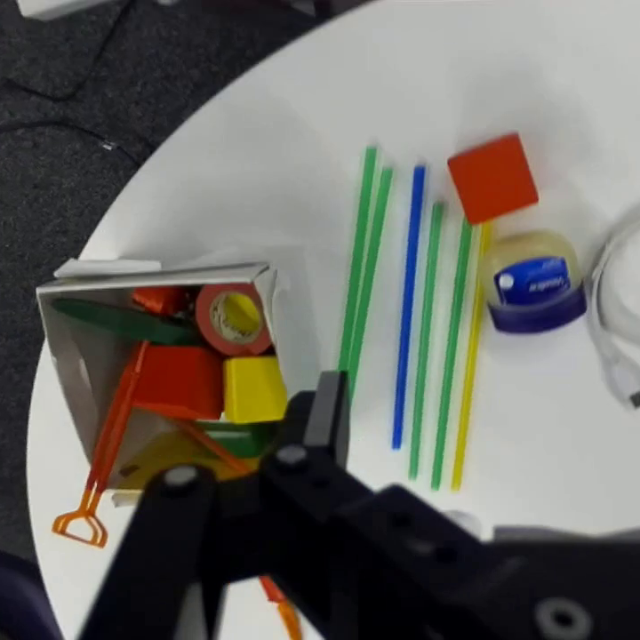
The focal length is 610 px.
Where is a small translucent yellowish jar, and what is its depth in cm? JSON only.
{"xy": [534, 283], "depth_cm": 43.3}
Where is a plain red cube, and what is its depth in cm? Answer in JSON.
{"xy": [492, 179], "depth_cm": 40.9}
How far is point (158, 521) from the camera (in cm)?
9.7
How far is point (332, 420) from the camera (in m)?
0.131
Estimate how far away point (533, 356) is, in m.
0.497
